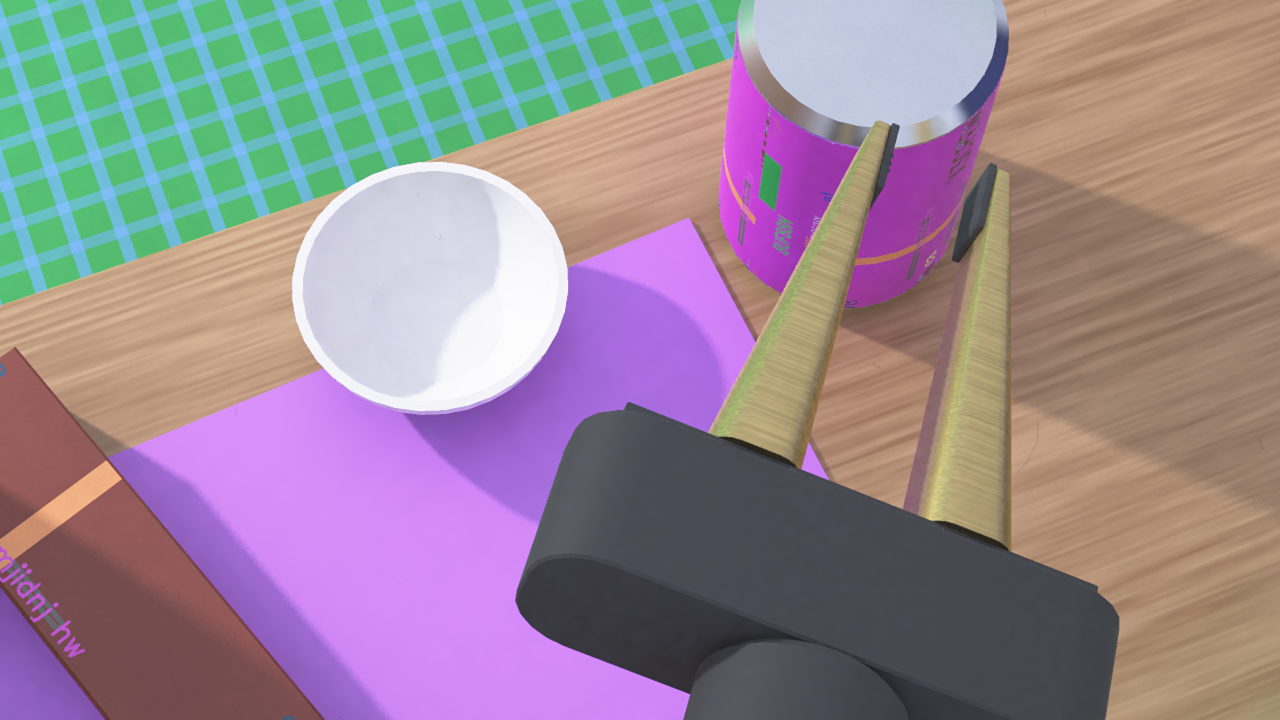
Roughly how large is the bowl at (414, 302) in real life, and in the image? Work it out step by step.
Actual span ≈ 8.0 cm
Endpoints: (337, 380), (524, 193)
Span in the image = √((524 - 337)² + (380 - 193)²) = 264 px
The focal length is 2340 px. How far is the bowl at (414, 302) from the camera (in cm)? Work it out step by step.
Distance from the camera = focal length · actual span / span in the image = 2340 · 8.0 / 264 = 70.9 cm
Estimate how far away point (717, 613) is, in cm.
46.6
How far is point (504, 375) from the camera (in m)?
0.692
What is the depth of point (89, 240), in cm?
163.5
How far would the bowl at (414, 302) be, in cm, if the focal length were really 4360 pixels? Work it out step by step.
Distance from the camera = focal length · actual span / span in the image = 4360 · 8.0 / 264 = 132.1 cm
